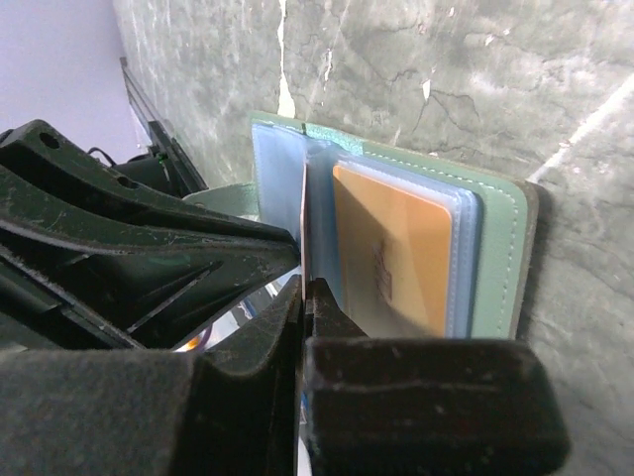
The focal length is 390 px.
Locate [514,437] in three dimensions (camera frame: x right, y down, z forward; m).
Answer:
(0.014, 0.015, 0.029)

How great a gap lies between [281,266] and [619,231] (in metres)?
0.13

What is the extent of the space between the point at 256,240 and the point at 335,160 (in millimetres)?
59

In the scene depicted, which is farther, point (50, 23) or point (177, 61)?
point (50, 23)

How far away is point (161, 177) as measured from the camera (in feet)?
1.32

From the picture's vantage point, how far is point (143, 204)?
0.17 m

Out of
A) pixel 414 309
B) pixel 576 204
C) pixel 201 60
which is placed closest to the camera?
pixel 576 204

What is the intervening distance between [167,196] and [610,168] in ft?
0.54

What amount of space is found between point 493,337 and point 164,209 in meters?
0.14

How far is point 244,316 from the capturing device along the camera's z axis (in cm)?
34.6

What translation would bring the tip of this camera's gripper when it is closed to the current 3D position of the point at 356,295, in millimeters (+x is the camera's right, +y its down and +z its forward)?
(15, 6, 2)

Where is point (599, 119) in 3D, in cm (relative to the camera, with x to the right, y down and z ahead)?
(5.0, -2.1, 7.0)

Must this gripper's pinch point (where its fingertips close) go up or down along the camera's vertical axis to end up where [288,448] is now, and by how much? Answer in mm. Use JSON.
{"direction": "down", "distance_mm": 23}

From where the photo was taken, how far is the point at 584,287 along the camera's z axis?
0.08 meters

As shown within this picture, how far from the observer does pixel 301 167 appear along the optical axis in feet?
0.53

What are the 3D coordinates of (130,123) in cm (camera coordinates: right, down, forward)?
(-32.7, -18.8, 65.0)

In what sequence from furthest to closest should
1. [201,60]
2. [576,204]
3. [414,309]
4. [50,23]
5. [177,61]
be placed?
[50,23]
[177,61]
[201,60]
[414,309]
[576,204]

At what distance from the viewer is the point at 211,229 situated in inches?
6.94

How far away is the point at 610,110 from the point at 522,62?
0.065 ft

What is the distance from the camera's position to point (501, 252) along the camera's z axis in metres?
0.09

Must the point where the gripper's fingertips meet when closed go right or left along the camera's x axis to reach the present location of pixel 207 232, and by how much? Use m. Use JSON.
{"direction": "left", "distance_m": 0.050}

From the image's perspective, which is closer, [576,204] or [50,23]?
[576,204]

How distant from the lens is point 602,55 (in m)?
0.07

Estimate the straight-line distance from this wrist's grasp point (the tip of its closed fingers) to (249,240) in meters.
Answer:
0.04

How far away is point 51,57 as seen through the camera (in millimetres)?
539

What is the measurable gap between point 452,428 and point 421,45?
96 mm

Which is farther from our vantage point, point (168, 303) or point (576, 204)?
point (168, 303)
